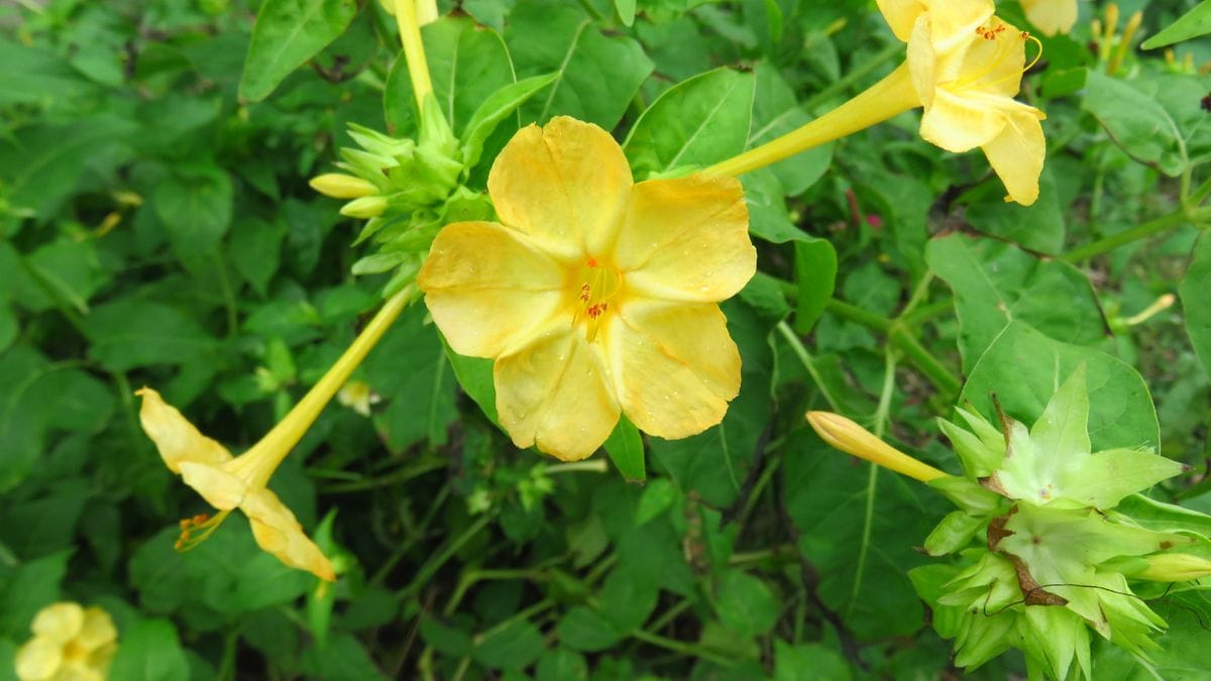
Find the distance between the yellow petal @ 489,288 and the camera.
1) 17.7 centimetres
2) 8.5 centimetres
2
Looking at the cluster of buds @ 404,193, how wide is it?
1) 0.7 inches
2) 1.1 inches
1
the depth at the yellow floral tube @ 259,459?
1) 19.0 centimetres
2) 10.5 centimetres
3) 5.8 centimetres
2
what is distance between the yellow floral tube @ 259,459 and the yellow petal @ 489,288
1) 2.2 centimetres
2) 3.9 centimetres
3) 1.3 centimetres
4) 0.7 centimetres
2
